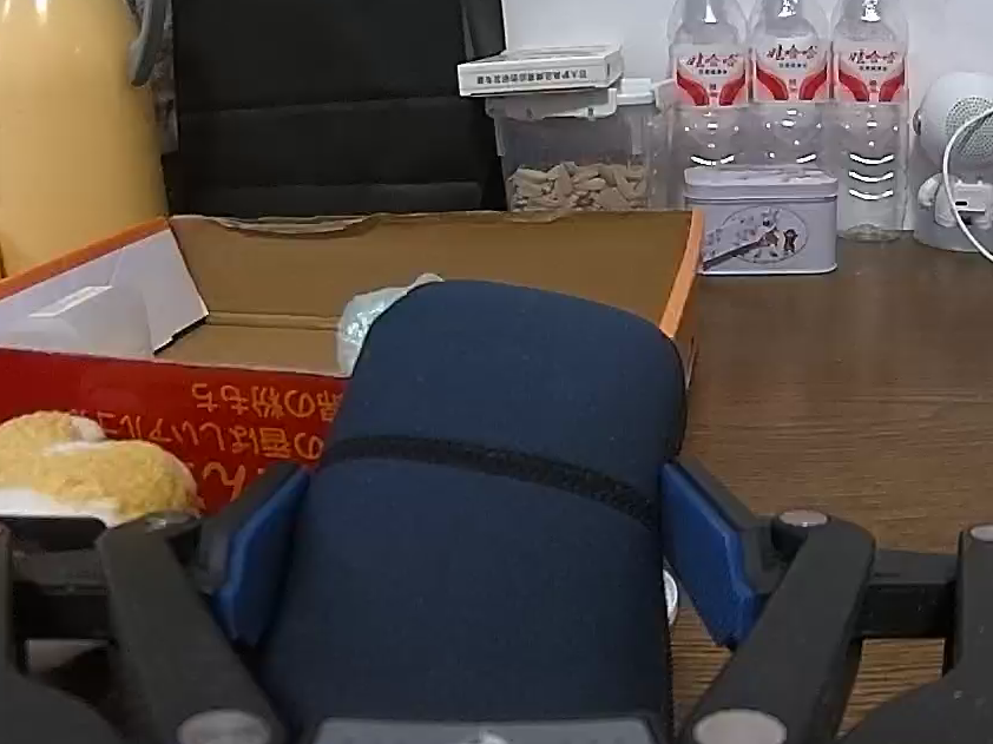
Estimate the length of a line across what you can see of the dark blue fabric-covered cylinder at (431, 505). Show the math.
Physical span ≈ 5.2 cm
Edge pixels: (307, 499), (656, 516)
Apparent span = √((656 - 307)² + (516 - 499)²) = 349 px
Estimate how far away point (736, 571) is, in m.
0.094
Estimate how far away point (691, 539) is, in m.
0.114
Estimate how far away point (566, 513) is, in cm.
12.1
